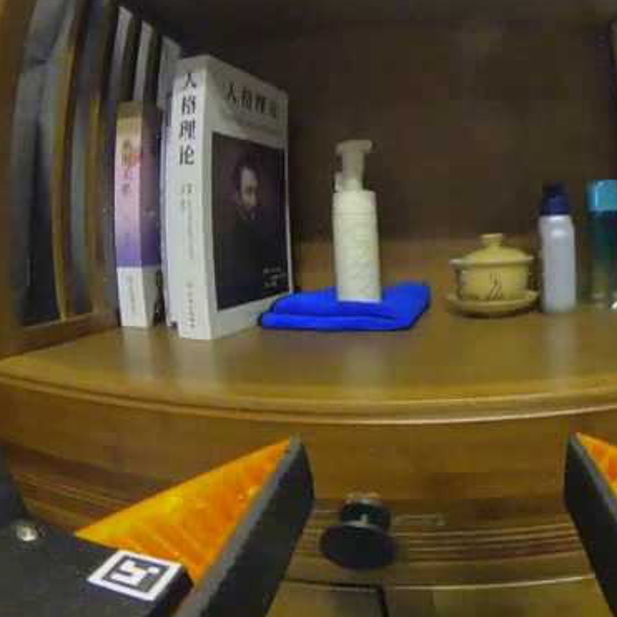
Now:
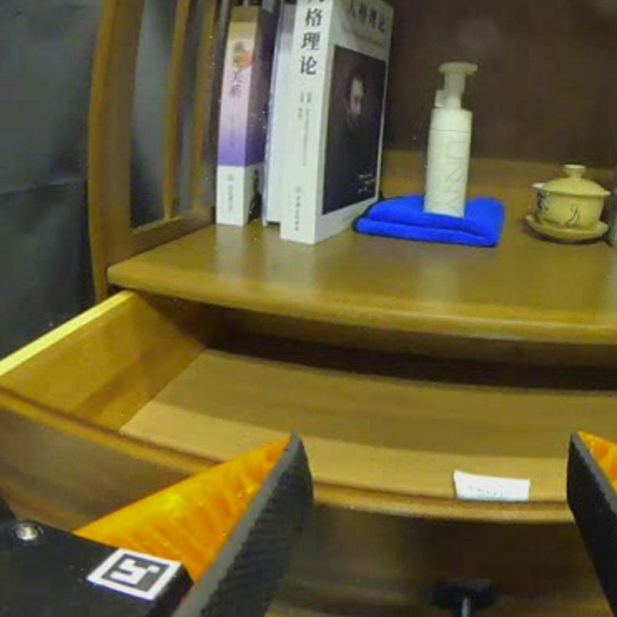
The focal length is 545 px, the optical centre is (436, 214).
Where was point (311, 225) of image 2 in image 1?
[206, 321]
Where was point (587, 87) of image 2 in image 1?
[500, 150]
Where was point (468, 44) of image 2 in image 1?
[370, 123]
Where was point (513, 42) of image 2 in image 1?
[417, 115]
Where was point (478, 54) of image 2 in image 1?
[380, 131]
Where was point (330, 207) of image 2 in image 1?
[228, 302]
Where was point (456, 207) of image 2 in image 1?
[370, 293]
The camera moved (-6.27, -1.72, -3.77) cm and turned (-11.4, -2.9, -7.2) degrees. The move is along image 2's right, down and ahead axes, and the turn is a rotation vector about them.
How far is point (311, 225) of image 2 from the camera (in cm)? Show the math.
Same point in image 1: (206, 321)
Lens distortion: too large to triangulate
Depth by eye ≈ 46.8 cm
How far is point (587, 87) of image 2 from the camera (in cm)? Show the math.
Same point in image 1: (500, 150)
Lens distortion: too large to triangulate
Depth by eye ≈ 64.3 cm
